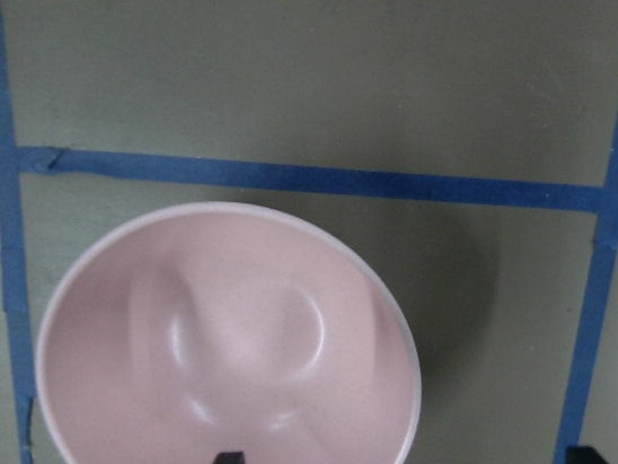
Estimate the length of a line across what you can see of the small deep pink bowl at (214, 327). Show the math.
Real span ≈ 12.1 cm
Edges: (38, 341), (419, 398)
Span in pixels = √((419 - 38)² + (398 - 341)²) = 385 px
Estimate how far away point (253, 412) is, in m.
0.22
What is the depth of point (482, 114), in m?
0.20
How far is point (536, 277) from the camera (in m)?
0.21
